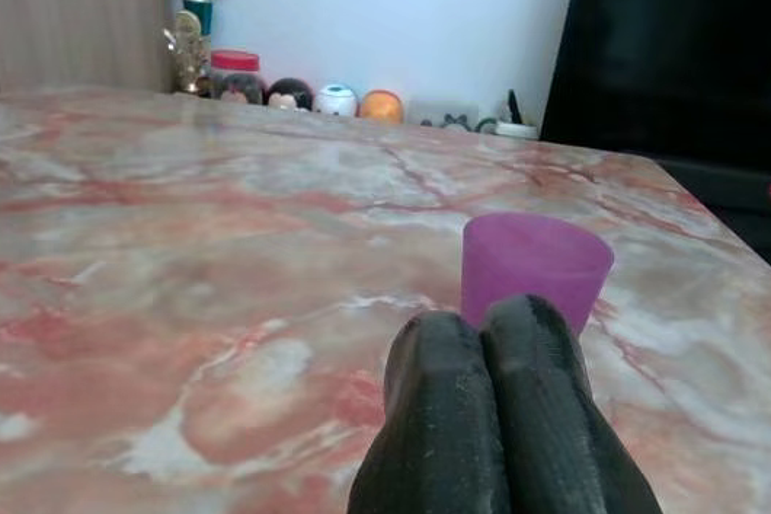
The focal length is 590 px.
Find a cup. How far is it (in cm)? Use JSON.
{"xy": [517, 252], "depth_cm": 29.9}
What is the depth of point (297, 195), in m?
0.54
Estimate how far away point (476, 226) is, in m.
0.30
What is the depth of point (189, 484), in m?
0.24
